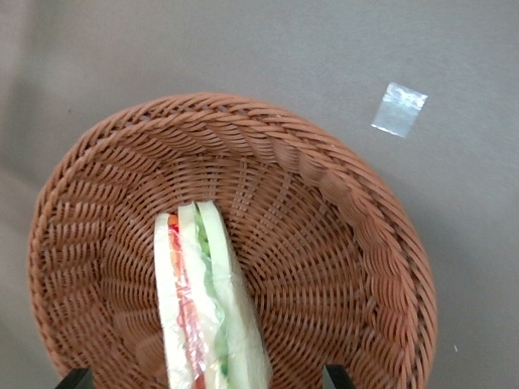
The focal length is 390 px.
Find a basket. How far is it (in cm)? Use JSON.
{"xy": [343, 243], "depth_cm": 27.9}
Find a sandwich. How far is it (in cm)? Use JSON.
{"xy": [208, 335], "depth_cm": 22.4}
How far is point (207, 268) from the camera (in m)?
0.25
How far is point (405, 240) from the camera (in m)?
0.22
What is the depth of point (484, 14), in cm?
23.6
